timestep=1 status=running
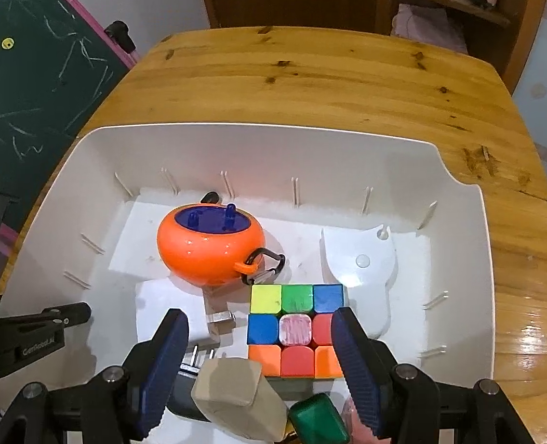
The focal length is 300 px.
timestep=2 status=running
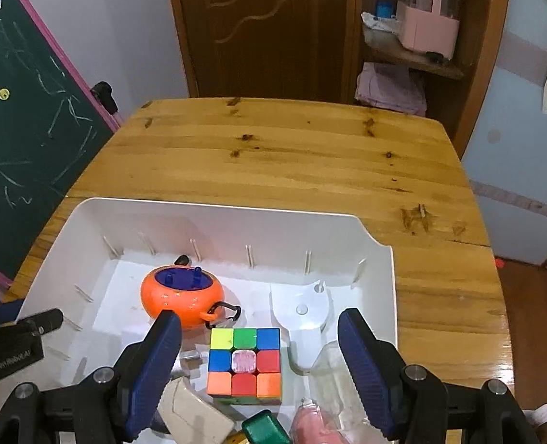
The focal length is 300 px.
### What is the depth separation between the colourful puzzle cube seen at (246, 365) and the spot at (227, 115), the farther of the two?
341 millimetres.

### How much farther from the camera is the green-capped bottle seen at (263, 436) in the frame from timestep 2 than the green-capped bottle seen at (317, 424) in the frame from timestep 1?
36 millimetres.

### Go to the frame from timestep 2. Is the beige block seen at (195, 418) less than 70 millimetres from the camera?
No.

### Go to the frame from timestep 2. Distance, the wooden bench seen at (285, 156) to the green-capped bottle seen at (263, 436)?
372 millimetres.

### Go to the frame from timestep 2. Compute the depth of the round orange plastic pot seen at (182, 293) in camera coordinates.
229 millimetres.

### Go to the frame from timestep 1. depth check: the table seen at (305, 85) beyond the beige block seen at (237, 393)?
Yes.

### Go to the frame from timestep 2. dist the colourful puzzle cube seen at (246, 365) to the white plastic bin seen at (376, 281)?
129 millimetres.

